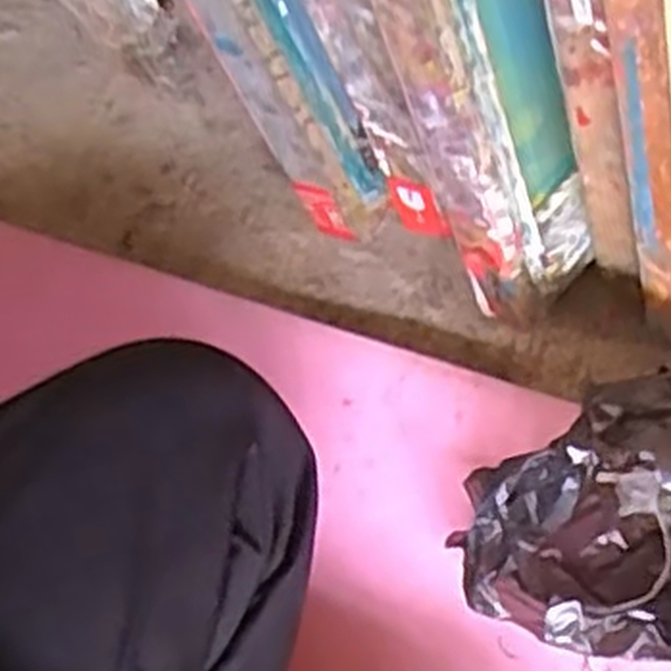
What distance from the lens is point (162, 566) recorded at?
0.463 metres

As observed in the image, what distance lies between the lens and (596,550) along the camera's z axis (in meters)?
0.604

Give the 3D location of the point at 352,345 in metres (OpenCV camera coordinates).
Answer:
(0.011, 0.006, 0.669)

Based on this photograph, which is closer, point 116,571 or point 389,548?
point 116,571

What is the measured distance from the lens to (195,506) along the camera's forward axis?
0.476m

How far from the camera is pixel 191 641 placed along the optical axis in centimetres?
45.8

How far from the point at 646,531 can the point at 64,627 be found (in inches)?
12.93

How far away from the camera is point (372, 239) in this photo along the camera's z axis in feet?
2.349

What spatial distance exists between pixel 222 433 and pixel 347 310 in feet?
0.750

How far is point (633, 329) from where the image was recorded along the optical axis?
676 millimetres

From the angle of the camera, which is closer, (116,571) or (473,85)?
(116,571)

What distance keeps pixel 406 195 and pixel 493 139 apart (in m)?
0.138

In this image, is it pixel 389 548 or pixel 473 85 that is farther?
pixel 389 548

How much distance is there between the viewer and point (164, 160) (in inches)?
29.97

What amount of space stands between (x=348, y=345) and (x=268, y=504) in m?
0.199

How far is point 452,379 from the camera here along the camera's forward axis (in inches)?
25.63

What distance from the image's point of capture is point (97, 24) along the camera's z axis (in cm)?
73.4

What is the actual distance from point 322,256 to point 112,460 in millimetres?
279

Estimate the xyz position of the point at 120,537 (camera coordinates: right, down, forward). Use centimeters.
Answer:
(-9.2, 8.7, 46.6)

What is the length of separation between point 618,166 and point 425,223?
0.481ft

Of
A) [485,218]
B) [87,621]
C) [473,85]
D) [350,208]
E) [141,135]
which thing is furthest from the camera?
[141,135]

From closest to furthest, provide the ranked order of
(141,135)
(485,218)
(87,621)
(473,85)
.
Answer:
(87,621)
(473,85)
(485,218)
(141,135)

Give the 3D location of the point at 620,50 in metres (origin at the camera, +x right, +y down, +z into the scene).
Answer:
(0.140, -0.140, 0.525)
